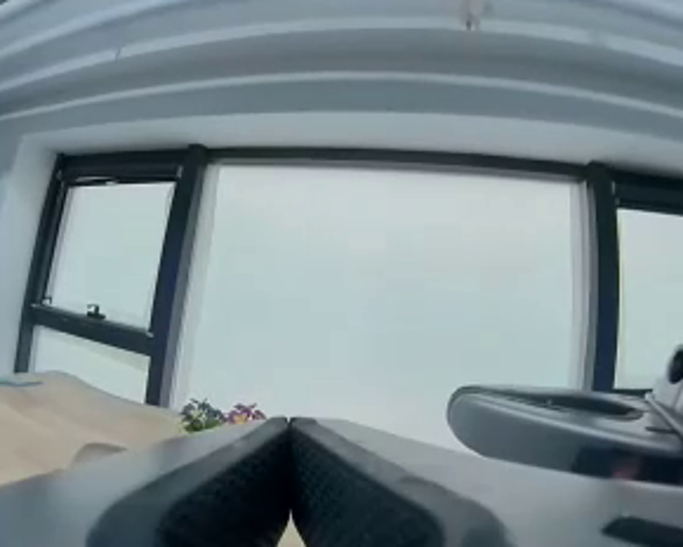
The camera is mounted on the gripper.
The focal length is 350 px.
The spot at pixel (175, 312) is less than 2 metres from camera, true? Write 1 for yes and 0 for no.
1

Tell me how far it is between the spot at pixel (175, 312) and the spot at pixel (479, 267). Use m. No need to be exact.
1.2 metres

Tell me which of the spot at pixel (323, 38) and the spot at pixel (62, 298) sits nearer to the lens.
the spot at pixel (323, 38)

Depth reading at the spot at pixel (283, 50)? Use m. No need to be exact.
1.1 metres

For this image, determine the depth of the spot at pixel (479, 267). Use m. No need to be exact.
1.3 metres

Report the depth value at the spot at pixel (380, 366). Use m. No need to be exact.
1.3 metres

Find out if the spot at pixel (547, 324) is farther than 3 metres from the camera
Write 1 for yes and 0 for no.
0

